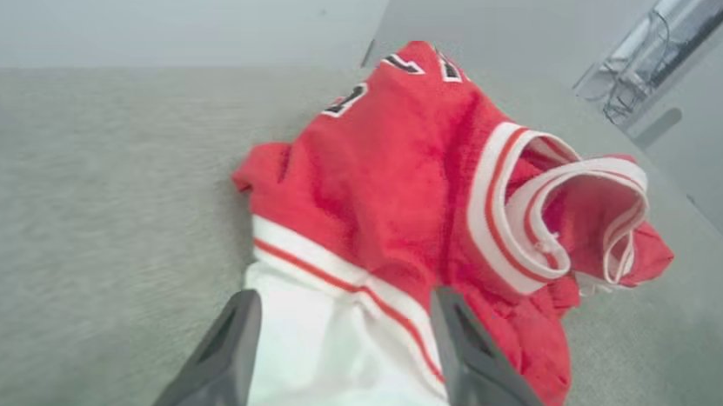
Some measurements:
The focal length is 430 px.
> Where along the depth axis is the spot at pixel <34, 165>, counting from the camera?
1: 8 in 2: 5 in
1: 8 in
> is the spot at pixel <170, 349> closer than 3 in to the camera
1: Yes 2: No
2: No
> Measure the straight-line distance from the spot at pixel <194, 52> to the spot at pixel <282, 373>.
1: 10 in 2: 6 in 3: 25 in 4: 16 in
4: 16 in
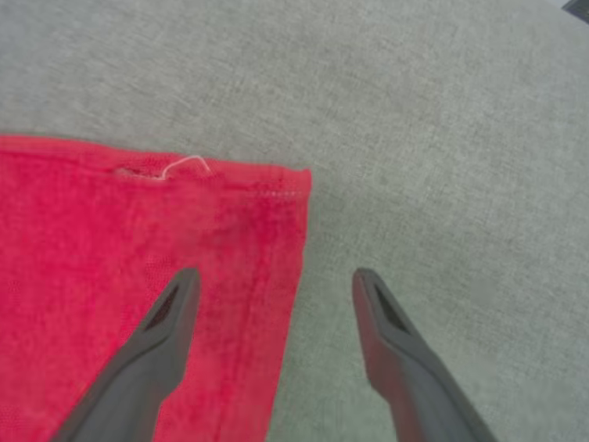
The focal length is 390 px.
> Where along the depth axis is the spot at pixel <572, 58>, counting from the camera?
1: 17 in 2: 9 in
2: 9 in
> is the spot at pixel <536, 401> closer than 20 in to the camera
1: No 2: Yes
2: Yes
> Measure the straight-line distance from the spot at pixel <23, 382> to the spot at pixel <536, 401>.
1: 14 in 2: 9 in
2: 9 in
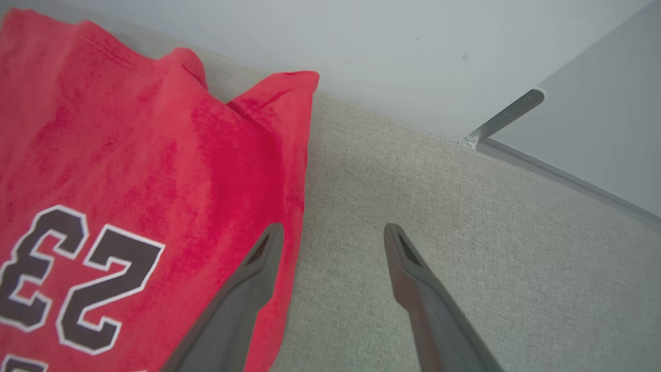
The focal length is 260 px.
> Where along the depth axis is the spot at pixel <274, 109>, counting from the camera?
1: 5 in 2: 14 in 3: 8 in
3: 8 in
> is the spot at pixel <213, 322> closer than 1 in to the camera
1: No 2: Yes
1: No
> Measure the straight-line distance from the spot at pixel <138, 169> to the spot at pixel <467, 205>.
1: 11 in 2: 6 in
1: 11 in
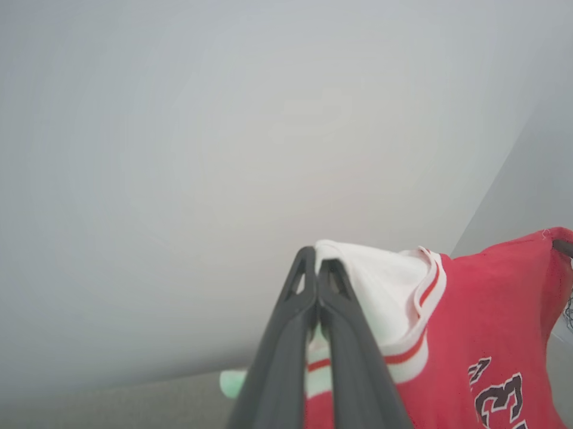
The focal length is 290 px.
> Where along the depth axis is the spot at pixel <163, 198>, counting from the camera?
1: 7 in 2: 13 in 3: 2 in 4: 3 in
2: 13 in
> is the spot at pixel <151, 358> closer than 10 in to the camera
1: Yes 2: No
2: No
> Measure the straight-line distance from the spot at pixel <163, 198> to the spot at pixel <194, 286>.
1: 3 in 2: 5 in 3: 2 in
2: 5 in
